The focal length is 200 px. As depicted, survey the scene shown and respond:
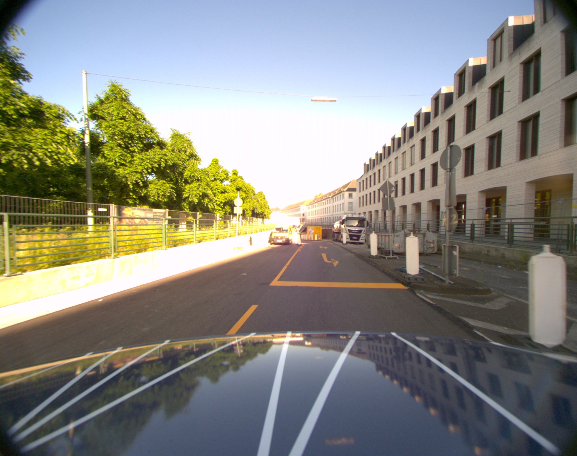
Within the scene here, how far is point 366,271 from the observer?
7.85 meters

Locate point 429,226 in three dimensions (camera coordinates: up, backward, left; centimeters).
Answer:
(23, -1420, -979)

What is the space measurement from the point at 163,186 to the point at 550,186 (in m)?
26.8

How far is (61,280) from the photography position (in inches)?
182

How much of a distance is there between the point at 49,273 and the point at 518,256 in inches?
588

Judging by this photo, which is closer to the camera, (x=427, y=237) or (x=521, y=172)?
(x=427, y=237)

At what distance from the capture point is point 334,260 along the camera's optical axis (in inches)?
424

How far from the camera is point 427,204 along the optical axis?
23.5 meters

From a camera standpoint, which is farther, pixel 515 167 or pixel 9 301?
pixel 515 167

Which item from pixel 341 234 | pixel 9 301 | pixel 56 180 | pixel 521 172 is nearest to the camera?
pixel 9 301

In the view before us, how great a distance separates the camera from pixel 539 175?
38.8ft

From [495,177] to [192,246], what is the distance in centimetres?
2100

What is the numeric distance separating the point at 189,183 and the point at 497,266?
80.6 feet

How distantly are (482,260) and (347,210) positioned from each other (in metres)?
56.8

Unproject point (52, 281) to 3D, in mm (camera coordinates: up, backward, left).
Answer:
(-1121, -4454, 5217)

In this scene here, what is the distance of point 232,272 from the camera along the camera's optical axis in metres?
8.06

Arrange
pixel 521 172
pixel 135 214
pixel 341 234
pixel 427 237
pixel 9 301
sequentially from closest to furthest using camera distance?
pixel 9 301 → pixel 135 214 → pixel 427 237 → pixel 521 172 → pixel 341 234

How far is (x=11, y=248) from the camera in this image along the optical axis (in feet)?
14.0

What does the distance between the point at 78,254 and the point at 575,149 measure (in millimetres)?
21684

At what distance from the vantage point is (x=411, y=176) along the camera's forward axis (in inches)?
1081

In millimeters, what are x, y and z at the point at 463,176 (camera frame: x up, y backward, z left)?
(4799, -18012, -15481)

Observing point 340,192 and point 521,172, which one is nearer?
point 521,172

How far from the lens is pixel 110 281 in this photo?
568cm
